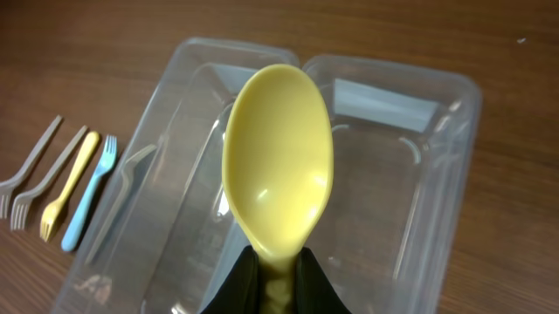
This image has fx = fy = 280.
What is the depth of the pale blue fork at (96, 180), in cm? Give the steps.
Actual size ≈ 15.7 cm
Endpoints: (67, 251), (115, 138)
Size in the image = √((115 − 67)² + (251 − 138)²) = 123 px
Distance = focal length × actual size ÷ size in the image = 280 × 15.7 ÷ 123 = 35.7 cm
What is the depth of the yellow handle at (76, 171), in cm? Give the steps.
Actual size ≈ 10.7 cm
Endpoints: (62, 203), (95, 131)
Size in the image = √((95 − 62)² + (203 − 131)²) = 79 px
Distance = focal length × actual size ÷ size in the image = 280 × 10.7 ÷ 79 = 37.9 cm
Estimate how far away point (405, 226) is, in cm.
27.2
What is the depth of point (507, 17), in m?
0.309
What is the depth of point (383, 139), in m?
0.303
